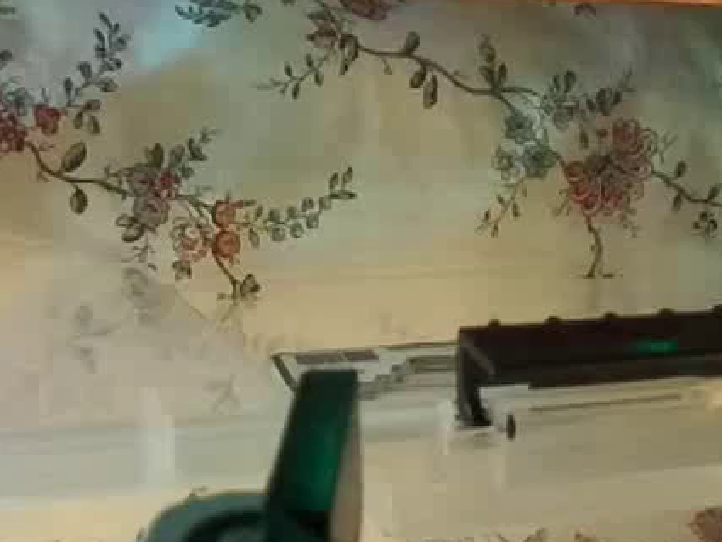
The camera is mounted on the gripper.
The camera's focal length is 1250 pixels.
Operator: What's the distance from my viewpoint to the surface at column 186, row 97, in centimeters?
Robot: 45.4 cm.
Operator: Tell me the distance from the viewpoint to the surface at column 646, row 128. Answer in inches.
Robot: 19.7 in.
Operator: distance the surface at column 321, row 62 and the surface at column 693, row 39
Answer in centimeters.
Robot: 15.5 cm.
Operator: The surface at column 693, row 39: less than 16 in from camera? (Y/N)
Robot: N.
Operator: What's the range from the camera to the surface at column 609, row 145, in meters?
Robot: 0.496 m.
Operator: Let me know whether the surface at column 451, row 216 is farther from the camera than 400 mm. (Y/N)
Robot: Y.
